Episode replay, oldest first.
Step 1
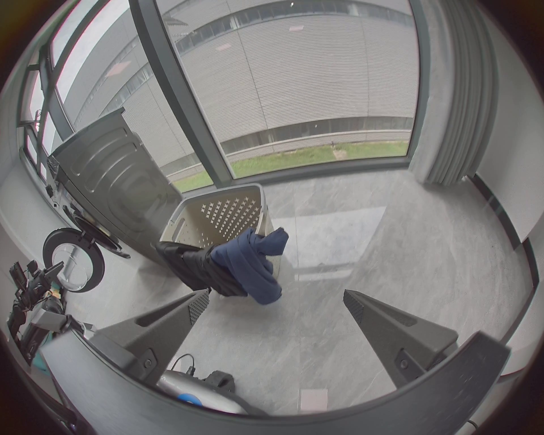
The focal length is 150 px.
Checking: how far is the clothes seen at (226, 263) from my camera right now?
13.9 in
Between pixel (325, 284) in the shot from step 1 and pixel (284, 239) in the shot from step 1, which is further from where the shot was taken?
pixel (325, 284) in the shot from step 1
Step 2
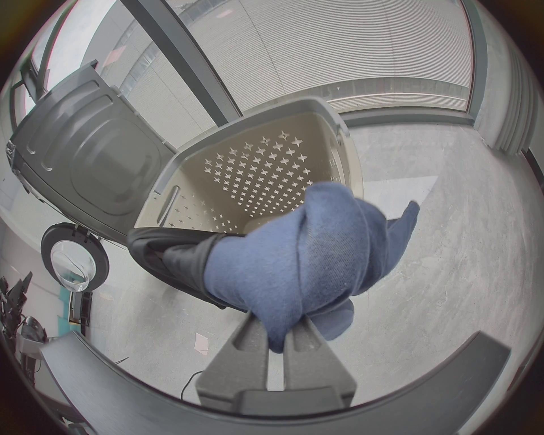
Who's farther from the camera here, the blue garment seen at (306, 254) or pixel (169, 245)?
pixel (169, 245)
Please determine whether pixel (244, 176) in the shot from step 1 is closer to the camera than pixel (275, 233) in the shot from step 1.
no
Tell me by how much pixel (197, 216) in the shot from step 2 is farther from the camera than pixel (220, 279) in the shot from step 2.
10.5 in
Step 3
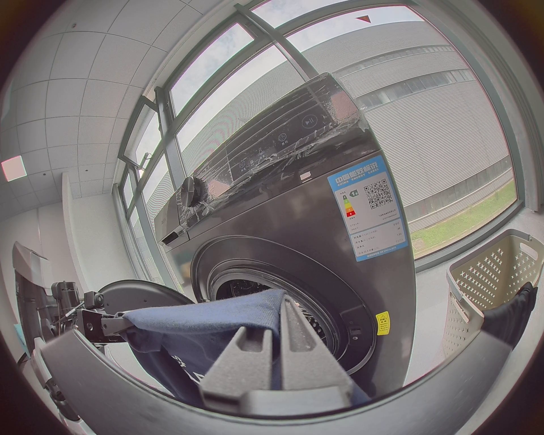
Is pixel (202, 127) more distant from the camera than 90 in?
no
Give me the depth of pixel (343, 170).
5.8 in
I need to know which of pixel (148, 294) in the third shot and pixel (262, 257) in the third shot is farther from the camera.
pixel (148, 294) in the third shot
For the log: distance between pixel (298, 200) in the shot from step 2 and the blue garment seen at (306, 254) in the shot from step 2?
14.1 in
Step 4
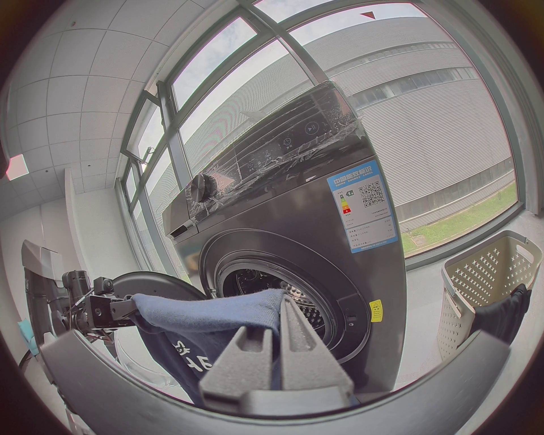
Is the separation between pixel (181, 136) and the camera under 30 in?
no
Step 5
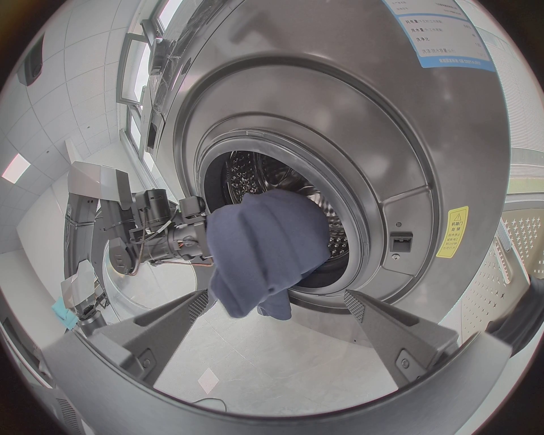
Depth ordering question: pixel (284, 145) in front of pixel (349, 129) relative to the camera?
no
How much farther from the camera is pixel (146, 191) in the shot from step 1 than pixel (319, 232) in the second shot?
18.3 in
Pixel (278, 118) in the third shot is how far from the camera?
6.5 in
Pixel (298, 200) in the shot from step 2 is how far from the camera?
16.3 in
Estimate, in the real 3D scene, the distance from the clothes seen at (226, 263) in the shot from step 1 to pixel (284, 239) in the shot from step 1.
6.3 in
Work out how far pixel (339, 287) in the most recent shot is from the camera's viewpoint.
8.0 in
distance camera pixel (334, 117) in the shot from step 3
5.2 in
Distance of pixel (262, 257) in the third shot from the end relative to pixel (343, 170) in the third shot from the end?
6.8 in
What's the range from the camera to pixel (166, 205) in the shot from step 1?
25.2 in
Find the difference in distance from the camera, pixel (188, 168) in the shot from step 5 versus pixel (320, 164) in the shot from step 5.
5.6 in
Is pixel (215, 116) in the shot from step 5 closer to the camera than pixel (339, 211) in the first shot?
yes
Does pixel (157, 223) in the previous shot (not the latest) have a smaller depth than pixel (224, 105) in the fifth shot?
no
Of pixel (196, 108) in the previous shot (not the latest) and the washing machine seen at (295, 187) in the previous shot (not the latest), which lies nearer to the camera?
the washing machine seen at (295, 187) in the previous shot (not the latest)
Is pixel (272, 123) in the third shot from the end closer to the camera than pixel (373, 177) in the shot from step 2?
yes
